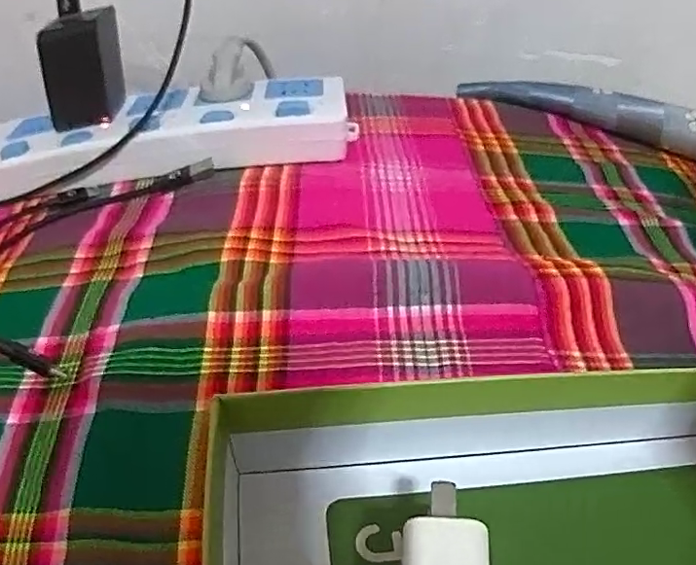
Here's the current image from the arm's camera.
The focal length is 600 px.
1. does point (x=70, y=106) sit closer to the lens than point (x=65, y=424) does
Yes or no?
No
2. Guess how far point (x=65, y=361) is from the lens. Give it in millimeters.
210 mm
3. How much distance separates the camera from point (x=295, y=465)? Give it in millimeters.
166 mm
4. Where along the depth axis is point (x=293, y=345), counting from the camera? Give it in millimeters.
212 mm
